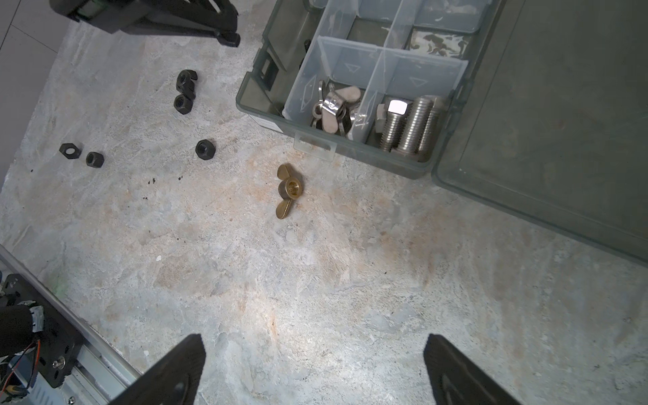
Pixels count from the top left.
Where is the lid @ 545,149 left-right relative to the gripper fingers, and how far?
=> Right: 20.2 centimetres
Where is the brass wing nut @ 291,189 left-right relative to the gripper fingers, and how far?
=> Left: 2.2 centimetres
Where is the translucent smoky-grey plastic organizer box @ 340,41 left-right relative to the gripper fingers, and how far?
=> Right: 2.7 centimetres
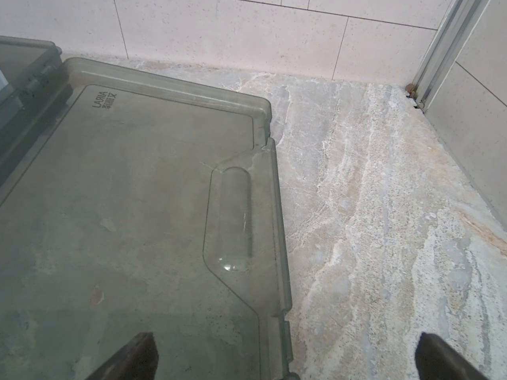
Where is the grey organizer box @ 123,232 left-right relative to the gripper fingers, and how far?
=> Left: 11.5 centimetres
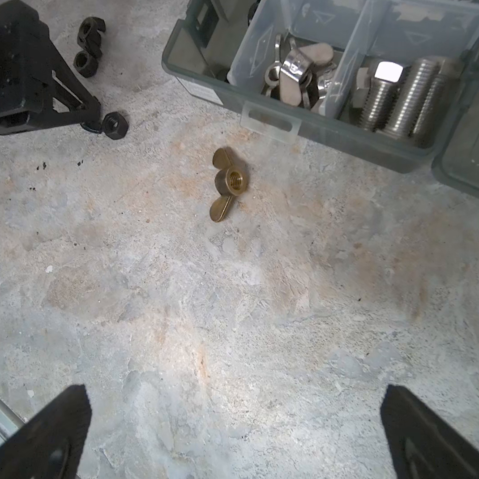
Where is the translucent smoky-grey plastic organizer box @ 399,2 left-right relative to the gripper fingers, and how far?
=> Right: 10.0 centimetres
